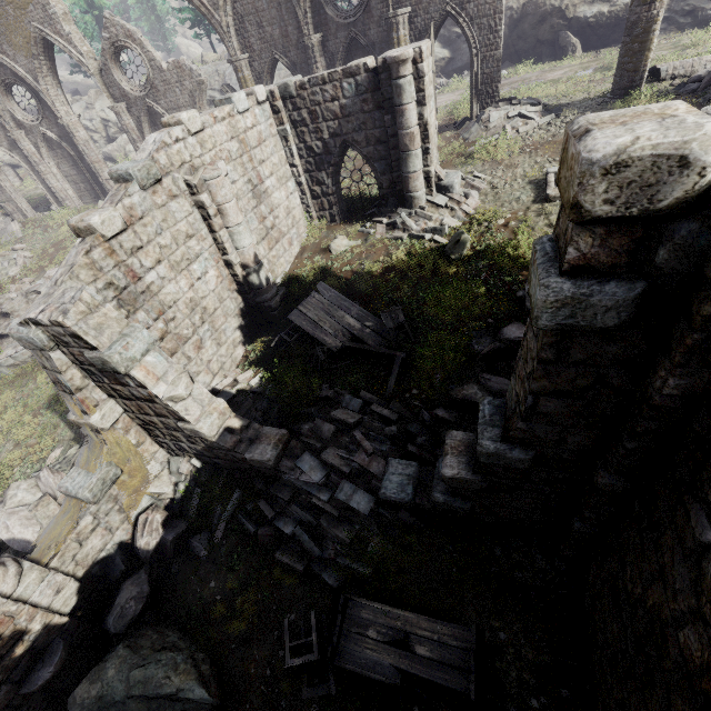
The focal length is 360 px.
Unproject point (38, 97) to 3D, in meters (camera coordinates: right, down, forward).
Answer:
(-18.12, -14.76, 20.31)

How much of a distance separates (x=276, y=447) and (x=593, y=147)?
6875 mm

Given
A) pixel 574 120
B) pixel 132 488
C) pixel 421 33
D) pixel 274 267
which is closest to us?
pixel 574 120

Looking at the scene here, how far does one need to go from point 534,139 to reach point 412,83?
239 inches

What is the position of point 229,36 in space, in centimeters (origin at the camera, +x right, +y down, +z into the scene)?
(-585, -1481, 1648)

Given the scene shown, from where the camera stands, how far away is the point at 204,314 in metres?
9.57

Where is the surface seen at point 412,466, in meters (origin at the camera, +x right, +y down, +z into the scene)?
(1.12, 2.17, 6.99)

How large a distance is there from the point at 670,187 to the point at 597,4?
96.3 feet

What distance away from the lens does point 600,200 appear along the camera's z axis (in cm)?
218

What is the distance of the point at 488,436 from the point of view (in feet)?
14.8

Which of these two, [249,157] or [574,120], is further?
[249,157]

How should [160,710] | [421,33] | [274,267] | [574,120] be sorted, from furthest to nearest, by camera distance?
1. [421,33]
2. [274,267]
3. [160,710]
4. [574,120]

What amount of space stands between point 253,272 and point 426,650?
9.59 m

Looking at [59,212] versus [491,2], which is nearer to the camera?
[491,2]

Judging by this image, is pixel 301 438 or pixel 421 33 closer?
pixel 301 438

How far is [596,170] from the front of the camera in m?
2.07

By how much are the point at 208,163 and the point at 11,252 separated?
67.3 ft

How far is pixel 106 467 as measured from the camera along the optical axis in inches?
286

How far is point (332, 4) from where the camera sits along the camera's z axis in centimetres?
1479

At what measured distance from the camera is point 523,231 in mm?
9828

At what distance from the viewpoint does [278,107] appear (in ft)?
37.9

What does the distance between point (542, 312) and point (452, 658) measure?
538cm

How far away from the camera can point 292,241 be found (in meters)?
13.3
